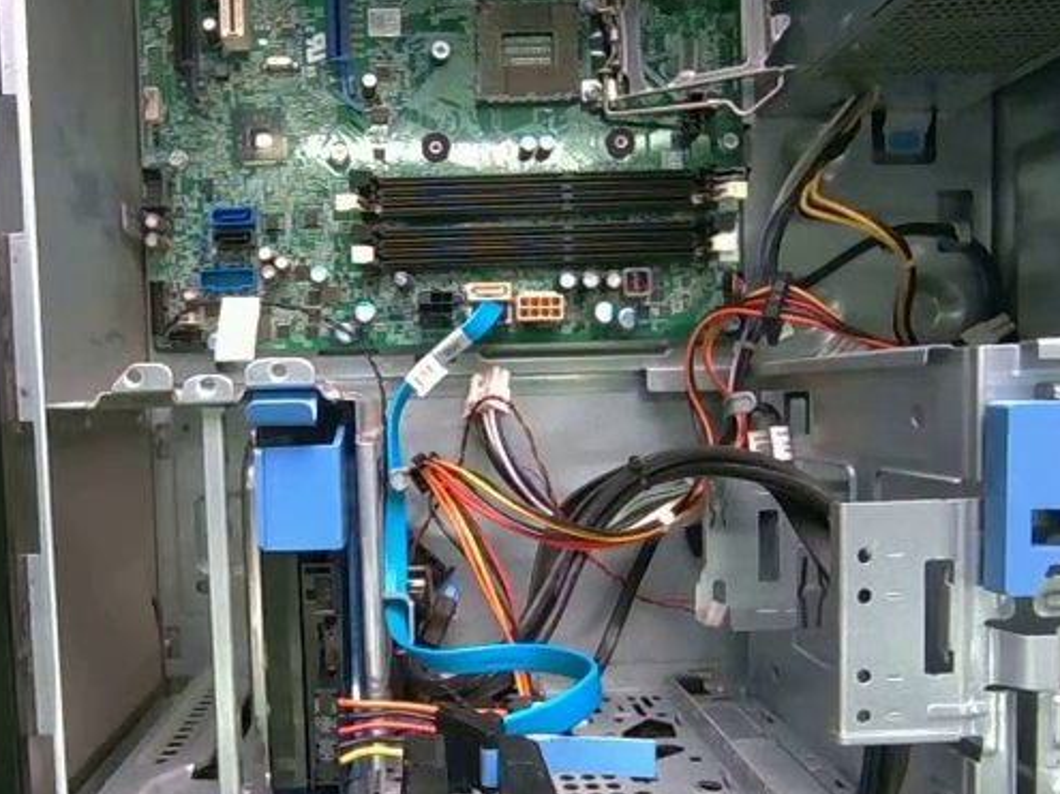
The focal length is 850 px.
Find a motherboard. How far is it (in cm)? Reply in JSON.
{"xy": [386, 146], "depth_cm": 35.1}
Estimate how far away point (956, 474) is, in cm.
21.5
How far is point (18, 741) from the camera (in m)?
0.202
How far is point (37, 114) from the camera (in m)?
0.264
